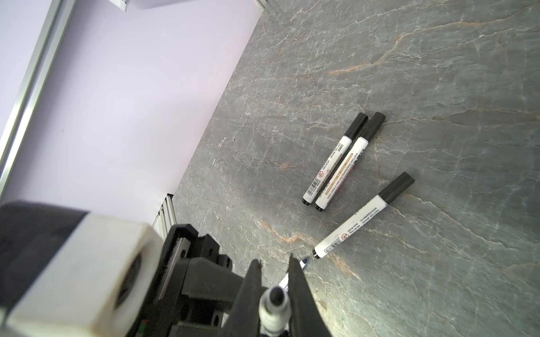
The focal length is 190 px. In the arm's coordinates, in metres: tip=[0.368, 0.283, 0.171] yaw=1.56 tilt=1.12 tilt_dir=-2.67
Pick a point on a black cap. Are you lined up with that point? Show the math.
Black cap: at (404, 180)
Where the gripper would land if lowered vertically: (375, 265)
Error right in the image ≈ 0.048 m
Error up in the image ≈ 0.073 m
Image right, in the arm's axes = (cos(yaw), sin(yaw)) = (cos(1.56), sin(1.56)) = (0.011, 1.000)
Image up, in the arm's axes = (-sin(yaw), cos(yaw)) = (-1.000, 0.011)
Move = error right · image right + error up · image up = 0.048 · (0.011, 1.000) + 0.073 · (-1.000, 0.011) = (-0.072, 0.049) m
New position = tip + move = (0.368, 0.283) + (-0.072, 0.049) = (0.296, 0.332) m
Length of the move = √((-0.072)² + 0.049²) = 0.087 m
Lined up (within 0.02 m)? 0.087 ≥ 0.02, so no
